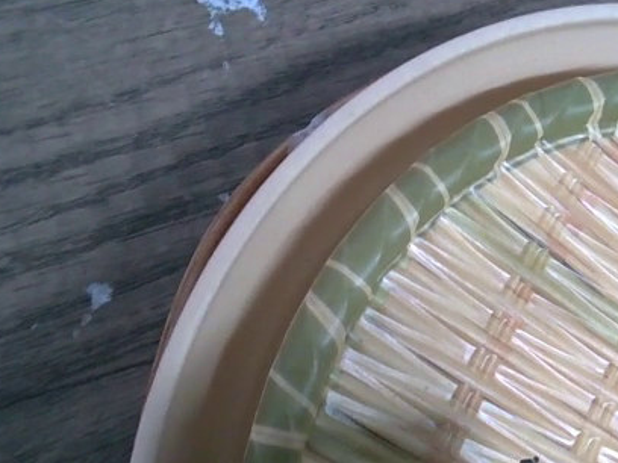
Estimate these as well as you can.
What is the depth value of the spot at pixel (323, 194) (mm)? Estimated at 106 mm.
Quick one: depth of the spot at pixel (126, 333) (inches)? 5.0 in from the camera.
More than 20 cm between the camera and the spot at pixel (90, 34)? No
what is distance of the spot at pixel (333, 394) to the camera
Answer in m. Approximately 0.101 m.
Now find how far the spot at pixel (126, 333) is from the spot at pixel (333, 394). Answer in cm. 5.0 cm or so.
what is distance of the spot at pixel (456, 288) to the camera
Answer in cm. The depth is 10.8 cm.
